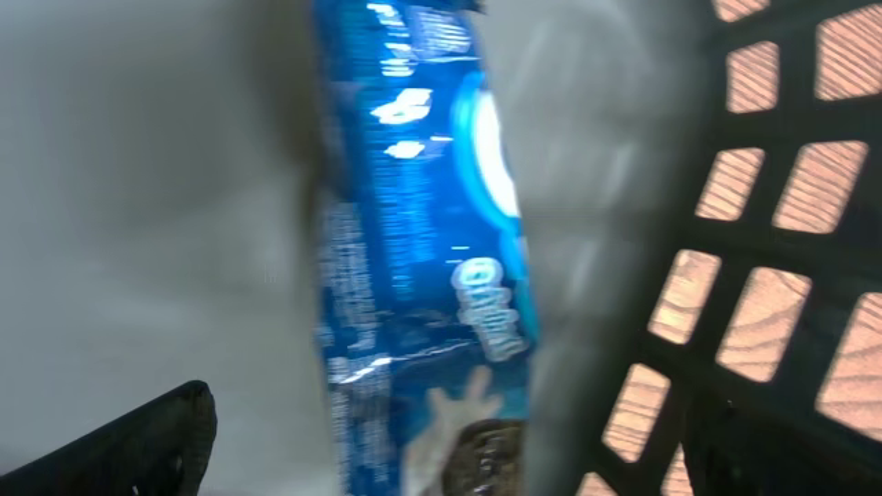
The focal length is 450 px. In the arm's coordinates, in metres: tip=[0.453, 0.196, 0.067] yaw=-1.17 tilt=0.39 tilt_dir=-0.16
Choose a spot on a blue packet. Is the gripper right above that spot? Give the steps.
Blue packet: pixel (415, 112)
Spot straight below the gripper: (408, 337)
Error right in the image: about -0.003 m
Error up in the image: about 0.061 m
Image right, in the arm's axes = (cos(yaw), sin(yaw)) = (cos(-1.17), sin(-1.17)) = (0.390, -0.921)
Image up, in the arm's axes = (-sin(yaw), cos(yaw)) = (0.921, 0.390)
Move = error right * image right + error up * image up = -0.003 * (0.390, -0.921) + 0.061 * (0.921, 0.390) = (0.055, 0.027) m
New position = tip + move = (0.453, 0.196) + (0.055, 0.027) = (0.508, 0.223) m
Distance to move = sqrt(0.055^2 + 0.027^2) = 0.061 m
Lined up (within 0.02 m)? 0.061 >= 0.02, so no
